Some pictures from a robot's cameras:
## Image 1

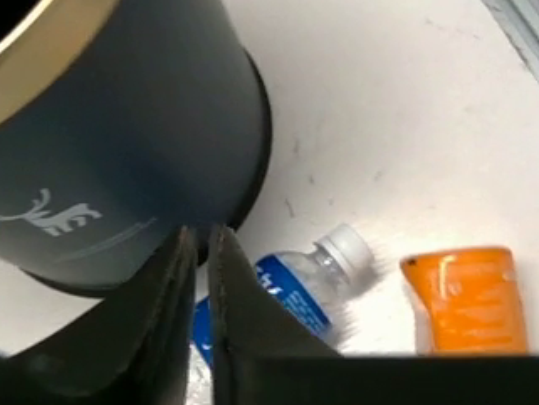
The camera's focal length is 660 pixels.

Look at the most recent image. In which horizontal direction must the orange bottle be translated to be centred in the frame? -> Left.
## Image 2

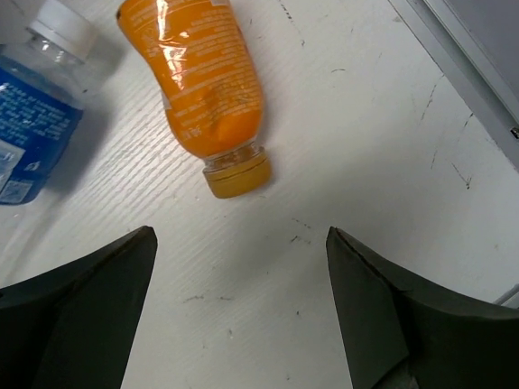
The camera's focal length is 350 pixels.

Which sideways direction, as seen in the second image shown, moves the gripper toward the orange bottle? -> Left.
